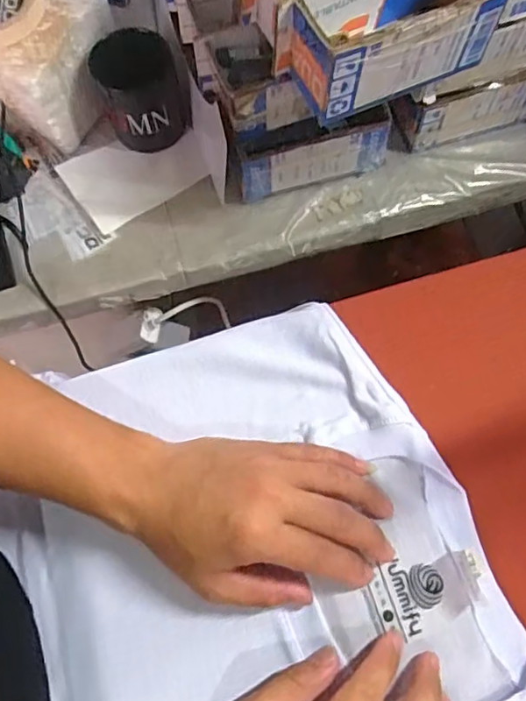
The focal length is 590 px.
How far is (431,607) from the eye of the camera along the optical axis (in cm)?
37.2

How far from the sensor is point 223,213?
0.619 m

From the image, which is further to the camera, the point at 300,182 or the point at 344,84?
the point at 300,182

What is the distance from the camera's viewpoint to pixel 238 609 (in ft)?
1.251

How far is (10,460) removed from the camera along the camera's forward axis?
34.8cm

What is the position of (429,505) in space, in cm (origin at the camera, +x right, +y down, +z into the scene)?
(11.0, 10.1, 39.4)

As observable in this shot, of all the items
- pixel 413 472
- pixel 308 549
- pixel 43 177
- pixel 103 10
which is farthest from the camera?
pixel 43 177

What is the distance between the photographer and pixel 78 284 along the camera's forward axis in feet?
1.967

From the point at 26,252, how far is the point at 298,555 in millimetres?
436

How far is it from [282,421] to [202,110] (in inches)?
15.28

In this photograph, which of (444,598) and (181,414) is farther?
(181,414)

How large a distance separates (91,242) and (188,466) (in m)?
0.331

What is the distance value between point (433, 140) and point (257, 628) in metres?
0.502

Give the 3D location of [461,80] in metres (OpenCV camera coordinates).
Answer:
(0.193, -0.262, 0.552)

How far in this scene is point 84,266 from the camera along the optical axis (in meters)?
0.605

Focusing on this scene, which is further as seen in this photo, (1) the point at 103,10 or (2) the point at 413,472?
(1) the point at 103,10

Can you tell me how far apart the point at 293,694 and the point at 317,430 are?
0.153 metres

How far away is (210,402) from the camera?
16.66 inches

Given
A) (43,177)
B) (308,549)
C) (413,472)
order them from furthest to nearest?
(43,177), (413,472), (308,549)

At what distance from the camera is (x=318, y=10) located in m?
0.422

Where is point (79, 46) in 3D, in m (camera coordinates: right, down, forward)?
(-0.181, -0.301, 0.576)

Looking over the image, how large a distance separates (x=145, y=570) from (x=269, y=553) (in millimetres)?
98

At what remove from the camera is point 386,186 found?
0.627 metres
